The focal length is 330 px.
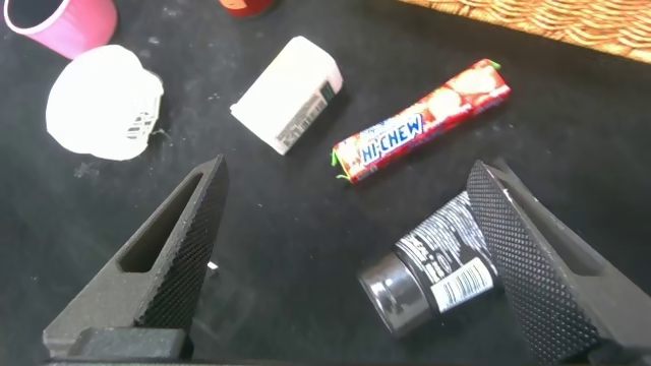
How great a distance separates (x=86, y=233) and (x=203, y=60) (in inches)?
7.80

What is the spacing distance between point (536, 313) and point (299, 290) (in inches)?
7.31

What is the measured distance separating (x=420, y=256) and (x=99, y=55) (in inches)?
13.18

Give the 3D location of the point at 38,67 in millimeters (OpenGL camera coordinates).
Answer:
(-325, 136, -373)

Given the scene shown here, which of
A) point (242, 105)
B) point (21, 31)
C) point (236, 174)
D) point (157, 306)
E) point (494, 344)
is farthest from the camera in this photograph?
point (21, 31)

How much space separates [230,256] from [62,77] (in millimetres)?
242

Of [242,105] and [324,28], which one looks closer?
[242,105]

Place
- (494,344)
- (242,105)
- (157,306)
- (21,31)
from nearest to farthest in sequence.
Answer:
(157,306)
(494,344)
(242,105)
(21,31)

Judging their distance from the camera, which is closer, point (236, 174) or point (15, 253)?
point (236, 174)

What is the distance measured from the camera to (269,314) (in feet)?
0.82

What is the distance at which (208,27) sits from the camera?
32.3cm

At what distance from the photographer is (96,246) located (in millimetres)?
304

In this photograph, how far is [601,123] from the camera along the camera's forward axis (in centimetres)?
21.8

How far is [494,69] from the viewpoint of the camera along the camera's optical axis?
0.751 feet

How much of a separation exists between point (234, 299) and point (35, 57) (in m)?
0.38

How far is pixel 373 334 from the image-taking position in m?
0.23

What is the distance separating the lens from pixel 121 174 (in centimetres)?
31.4

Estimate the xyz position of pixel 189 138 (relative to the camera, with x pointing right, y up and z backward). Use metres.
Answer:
(-0.122, 0.044, -0.302)

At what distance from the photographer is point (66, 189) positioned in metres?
0.33

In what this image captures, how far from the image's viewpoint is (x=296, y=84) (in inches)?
9.38

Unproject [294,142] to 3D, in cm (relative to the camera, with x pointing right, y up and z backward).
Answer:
(-2.4, 3.6, -27.2)

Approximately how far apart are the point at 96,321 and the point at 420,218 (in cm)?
20.6
